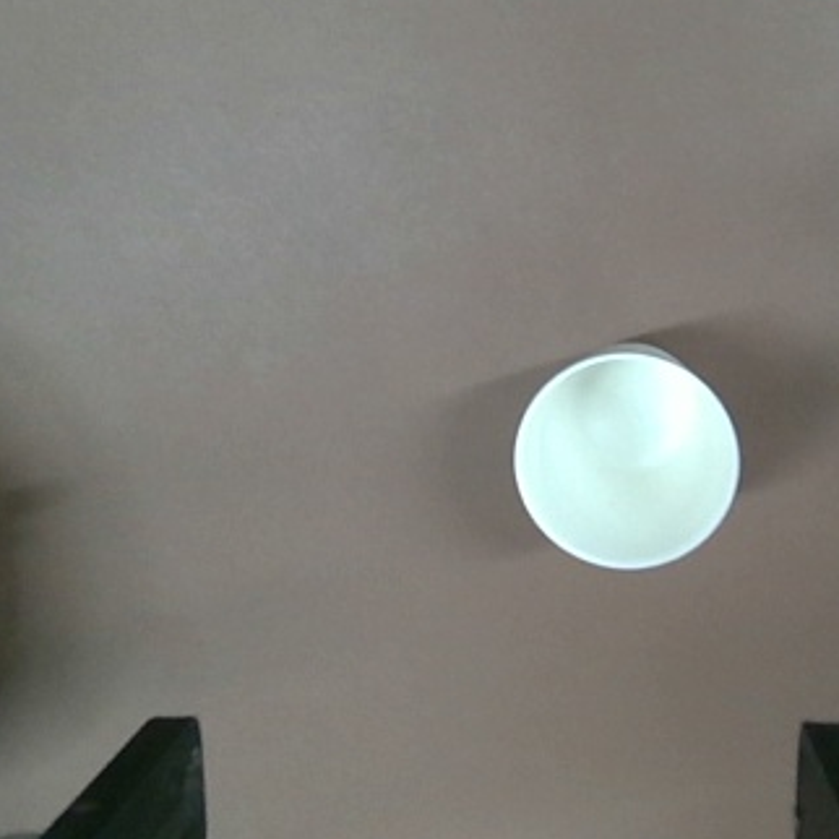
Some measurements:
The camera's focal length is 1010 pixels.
gripper line to the white cup, vertical (wrist cam) (meters)	0.014 up
the white cup camera range (meters)	0.410
the white cup lateral position vs fingertips (meters)	0.020 right
